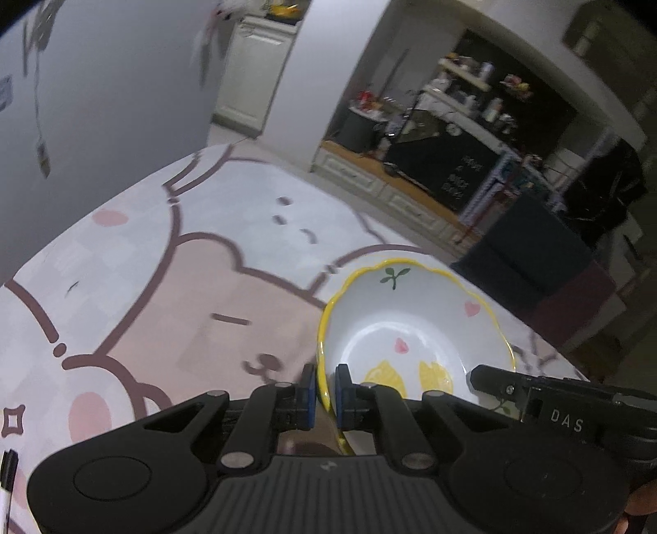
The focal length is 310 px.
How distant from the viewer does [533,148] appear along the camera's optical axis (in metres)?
1.52

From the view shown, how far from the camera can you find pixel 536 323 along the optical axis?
1.78 meters

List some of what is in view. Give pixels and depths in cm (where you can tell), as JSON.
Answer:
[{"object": "table", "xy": [164, 288], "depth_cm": 28.2}, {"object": "dark chair", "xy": [534, 263], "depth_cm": 95.6}, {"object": "white bowl", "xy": [415, 329], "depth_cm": 21.2}, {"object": "pen", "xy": [6, 473]}]

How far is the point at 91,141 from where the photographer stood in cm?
46.9

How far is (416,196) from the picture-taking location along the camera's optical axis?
187.6 cm

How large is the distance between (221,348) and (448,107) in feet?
6.22

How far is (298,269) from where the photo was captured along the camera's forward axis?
0.36 meters

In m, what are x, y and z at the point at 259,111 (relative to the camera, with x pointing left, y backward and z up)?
(0.480, -1.868, 1.360)

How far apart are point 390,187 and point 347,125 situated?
0.51m

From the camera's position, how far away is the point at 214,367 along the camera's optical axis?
25.8cm

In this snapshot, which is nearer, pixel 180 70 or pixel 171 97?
pixel 180 70

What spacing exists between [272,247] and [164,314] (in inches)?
6.23

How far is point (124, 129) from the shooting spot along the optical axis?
542 mm

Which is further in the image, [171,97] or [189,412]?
[171,97]

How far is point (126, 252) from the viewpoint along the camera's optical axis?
0.29m

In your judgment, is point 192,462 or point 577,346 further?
point 577,346

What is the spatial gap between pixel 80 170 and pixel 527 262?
142.0 cm

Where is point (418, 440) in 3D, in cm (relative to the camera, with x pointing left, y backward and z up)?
(-2.2, -6.7, -3.4)
